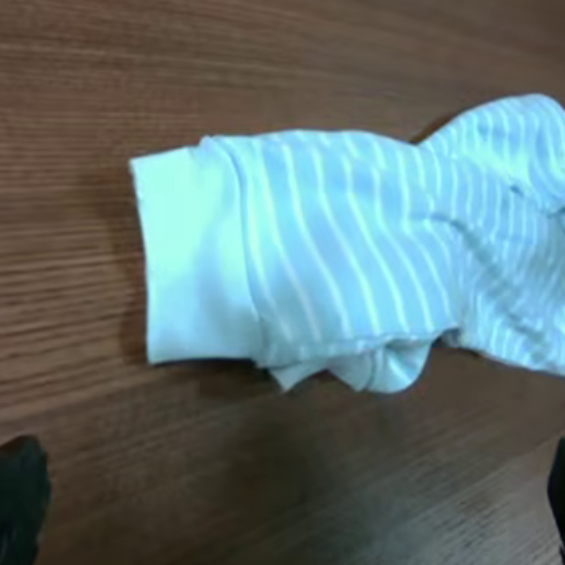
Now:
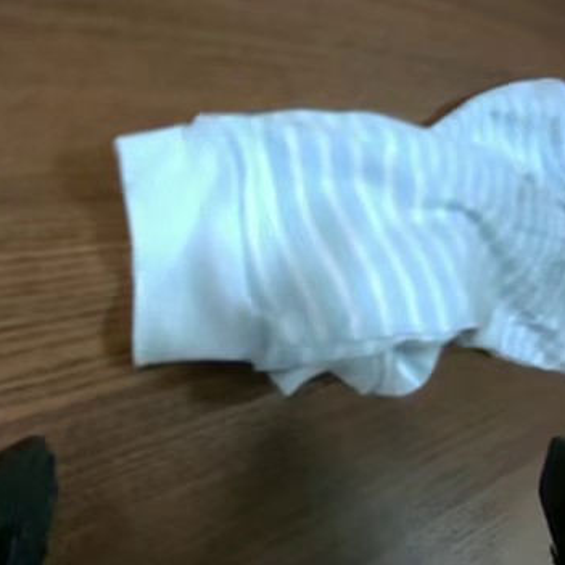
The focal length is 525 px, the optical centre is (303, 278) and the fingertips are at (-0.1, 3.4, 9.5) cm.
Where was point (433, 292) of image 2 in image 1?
[420, 296]
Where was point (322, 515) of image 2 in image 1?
[319, 504]
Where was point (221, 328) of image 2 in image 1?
[225, 329]
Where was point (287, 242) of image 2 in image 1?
[284, 251]
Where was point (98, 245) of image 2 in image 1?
[116, 255]
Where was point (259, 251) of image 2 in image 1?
[260, 260]
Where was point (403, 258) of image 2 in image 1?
[390, 265]
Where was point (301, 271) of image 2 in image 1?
[298, 277]
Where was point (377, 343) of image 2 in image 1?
[367, 342]
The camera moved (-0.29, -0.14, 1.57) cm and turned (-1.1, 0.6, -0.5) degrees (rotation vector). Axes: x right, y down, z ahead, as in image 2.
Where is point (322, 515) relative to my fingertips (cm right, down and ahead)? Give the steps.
In image 1: (319, 504)
Lens distortion: small
Corrected for the turn = (319, 504) rotated by (1.1, -0.6, 0.5) degrees = (311, 492)
Shift in y = 492 - 515 = -23 px
Pixels from centre = 492 - 278 = 214 px
Depth = (focal length * move down - pixels from centre * move ahead) / shift = (525 * (-0.14) - 214 * 1.57) / (-23) = (-73.5 - 335.98) / (-23) = -409.48 / (-23) = 17.8 cm
Right of the camera = (x - centre x) * depth / focal length = (322 - 303) * 17.8 / 525 = 0.6 cm
Down from the camera = (y - centre y) * depth / focal length = (515 - 278) * 17.8 / 525 = 8.0 cm
Offset = (right, down, depth) - fingertips = (0.6, 8.0, 17.8) - (-0.1, 3.4, 9.5) = (0.7, 4.6, 8.3) cm
Between the fingers? no
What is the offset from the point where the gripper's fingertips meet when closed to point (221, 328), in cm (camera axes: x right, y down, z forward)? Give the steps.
In image 1: (225, 329)
Lens distortion: small, but the parallax is too slight for a reliable depth
Depth: about 14.2 cm
Right of the camera = (x - centre x) * depth / focal length = (221 - 303) * 14.2 / 525 = -2.2 cm
Down from the camera = (y - centre y) * depth / focal length = (328 - 278) * 14.2 / 525 = 1.4 cm
Offset = (right, down, depth) - fingertips = (-2.2, 1.4, 14.2) - (-0.1, 3.4, 9.5) = (-2.1, -2.0, 4.7) cm
Between the fingers? no
